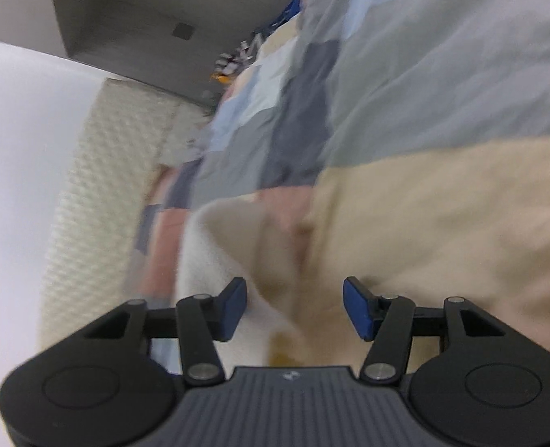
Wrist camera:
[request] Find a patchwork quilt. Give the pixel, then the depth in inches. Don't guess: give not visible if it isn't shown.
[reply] column 470, row 83, 4.0 in
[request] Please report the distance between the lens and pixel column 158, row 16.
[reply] approx. 42.9 in
